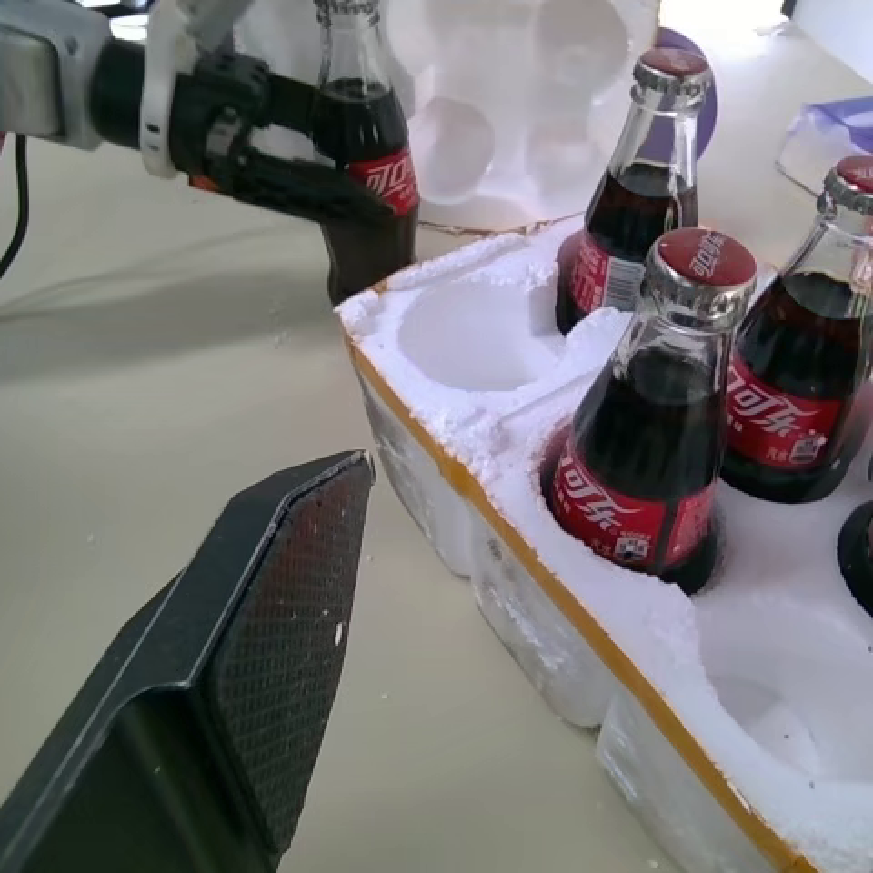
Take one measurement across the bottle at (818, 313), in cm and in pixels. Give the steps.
True size: about 12.1 cm
Endpoints: (778, 500), (852, 157)
Apparent size = sqrt((852 - 778)^2 + (500 - 157)^2) = 351 px
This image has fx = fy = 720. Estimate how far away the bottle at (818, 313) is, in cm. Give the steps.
Depth = focal length * true size / apparent size = 720 * 12.1 / 351 = 24.8 cm
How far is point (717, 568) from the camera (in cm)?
25.0
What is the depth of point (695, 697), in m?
0.20
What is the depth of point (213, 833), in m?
0.06
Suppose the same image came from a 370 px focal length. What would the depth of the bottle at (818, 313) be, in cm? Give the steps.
Depth = focal length * true size / apparent size = 370 * 12.1 / 351 = 12.8 cm
